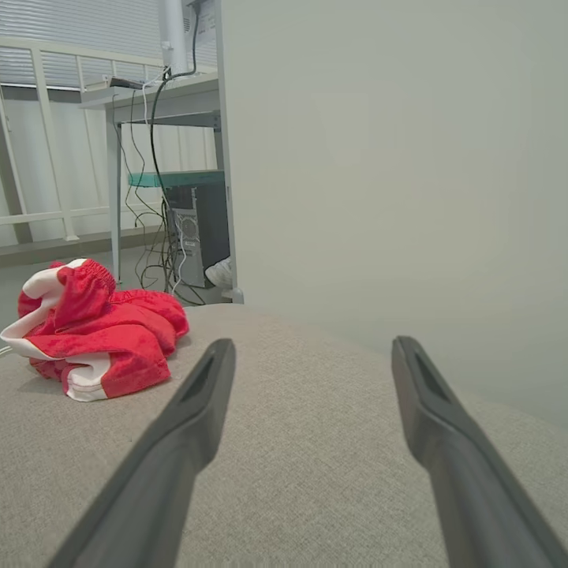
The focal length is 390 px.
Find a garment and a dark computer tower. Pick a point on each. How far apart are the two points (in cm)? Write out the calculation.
Garment: at (96, 334), depth: about 34.9 cm
Dark computer tower: at (194, 190), depth: about 143.4 cm
Gap across the image: about 44.7 cm
Depth gap = 143.4 - 34.9 = 108.5 cm
Total distance = sqrt(gap across the image^2 + depth gap^2) = sqrt(44.7^2 + 108.5^2) = 117.3 cm
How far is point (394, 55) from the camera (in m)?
0.623
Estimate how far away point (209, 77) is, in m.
0.913
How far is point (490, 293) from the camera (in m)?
0.599
